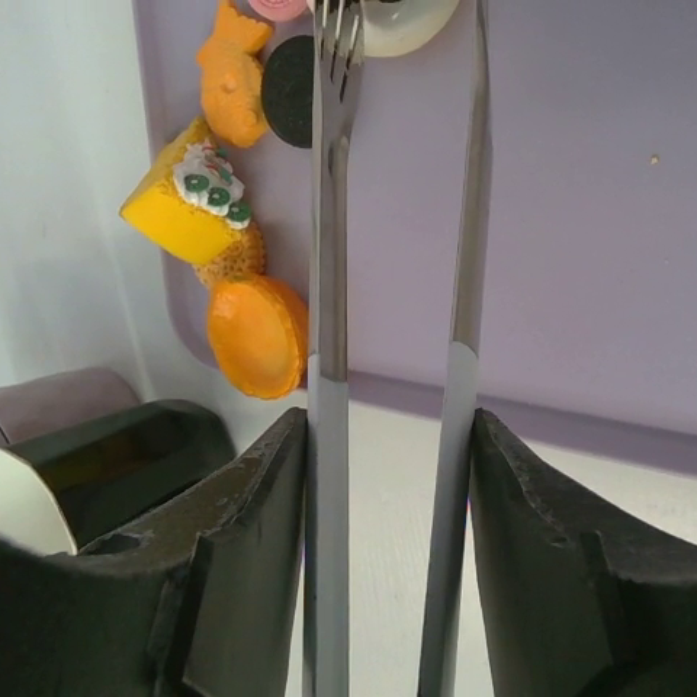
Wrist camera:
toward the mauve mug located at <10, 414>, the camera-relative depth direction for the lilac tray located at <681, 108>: farther
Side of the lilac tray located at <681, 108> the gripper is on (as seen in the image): left
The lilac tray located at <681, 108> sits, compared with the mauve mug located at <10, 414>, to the right in the photo.
